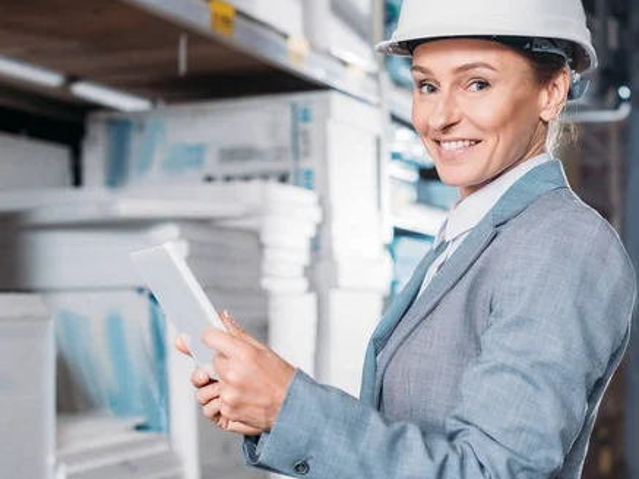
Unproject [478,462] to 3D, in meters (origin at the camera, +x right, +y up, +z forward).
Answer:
(0.17, -0.23, 1.11)

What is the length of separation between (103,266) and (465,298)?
3.68 ft

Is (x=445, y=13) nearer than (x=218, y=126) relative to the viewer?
Yes

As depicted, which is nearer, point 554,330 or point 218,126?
point 554,330

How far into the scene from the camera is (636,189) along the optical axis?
368 centimetres

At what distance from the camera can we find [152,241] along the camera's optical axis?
213 cm

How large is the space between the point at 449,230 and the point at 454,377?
272 millimetres

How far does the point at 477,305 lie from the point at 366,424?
0.21 m

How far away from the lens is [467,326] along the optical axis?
123 cm

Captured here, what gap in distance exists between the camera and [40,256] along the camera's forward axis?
2236 mm

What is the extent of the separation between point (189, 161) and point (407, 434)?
5.55 feet

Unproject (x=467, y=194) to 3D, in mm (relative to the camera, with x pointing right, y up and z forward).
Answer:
(198, 60, 1420)

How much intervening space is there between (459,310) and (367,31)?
173cm

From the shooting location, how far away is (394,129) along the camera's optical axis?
3.35 metres

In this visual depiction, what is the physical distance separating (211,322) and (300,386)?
14 centimetres

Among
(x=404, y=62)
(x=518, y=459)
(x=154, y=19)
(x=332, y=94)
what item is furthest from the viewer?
(x=404, y=62)

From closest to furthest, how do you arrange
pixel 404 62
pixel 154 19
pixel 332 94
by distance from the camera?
pixel 154 19 → pixel 332 94 → pixel 404 62

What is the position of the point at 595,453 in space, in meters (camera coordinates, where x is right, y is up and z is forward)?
(1.45, -1.12, 5.50)

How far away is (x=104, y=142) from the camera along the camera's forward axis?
2819mm

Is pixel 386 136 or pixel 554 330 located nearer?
pixel 554 330

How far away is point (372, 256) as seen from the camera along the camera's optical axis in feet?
9.47

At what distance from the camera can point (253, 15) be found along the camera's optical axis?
2.29m

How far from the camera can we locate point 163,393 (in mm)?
2141
